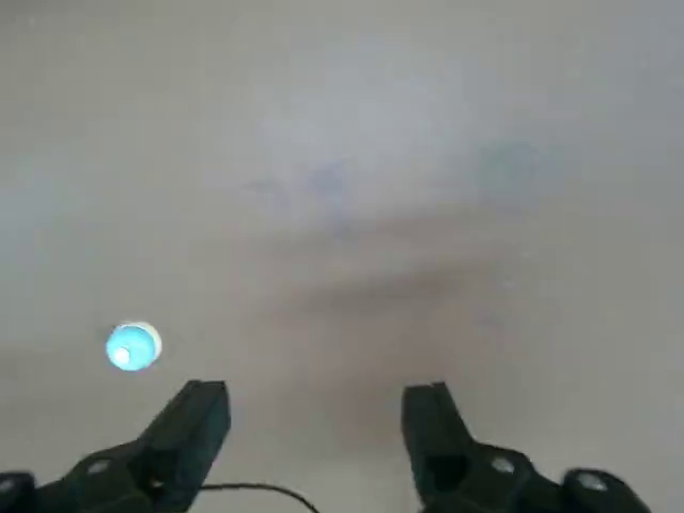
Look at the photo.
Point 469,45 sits 18.0 inches from the camera.
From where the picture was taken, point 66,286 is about 21.3 inches away.
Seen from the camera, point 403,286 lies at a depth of 20.4 inches.
